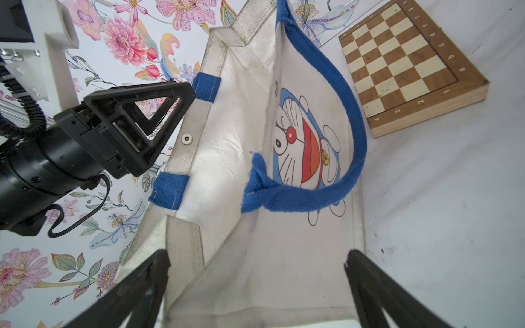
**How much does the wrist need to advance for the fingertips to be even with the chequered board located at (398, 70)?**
24cm

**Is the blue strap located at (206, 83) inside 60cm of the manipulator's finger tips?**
yes

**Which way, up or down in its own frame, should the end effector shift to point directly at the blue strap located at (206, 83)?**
up

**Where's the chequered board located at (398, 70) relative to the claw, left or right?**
right

